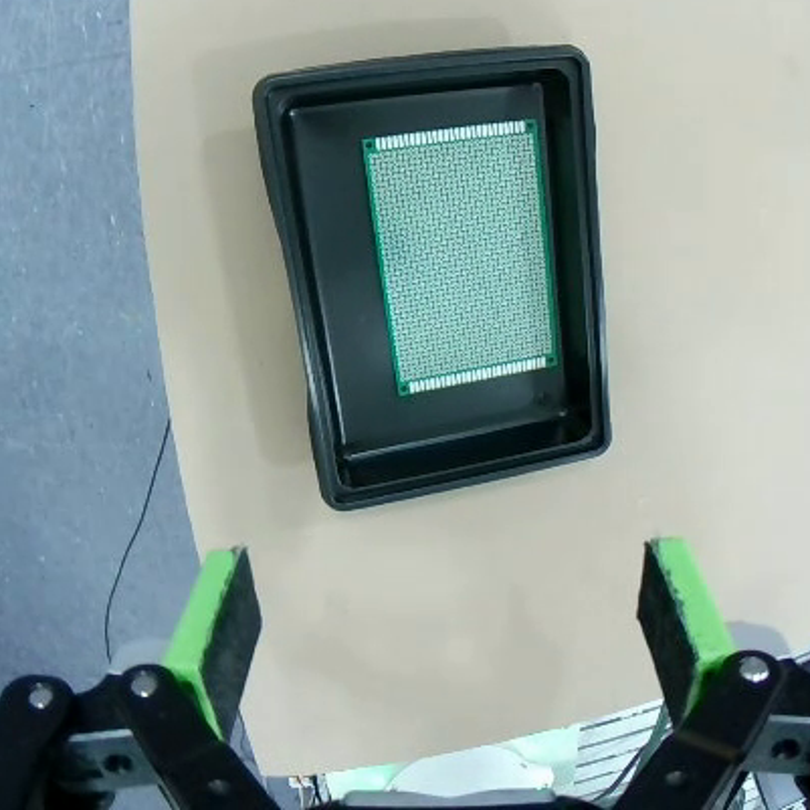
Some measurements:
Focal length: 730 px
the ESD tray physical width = 0.131 meters
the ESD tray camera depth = 0.320 meters
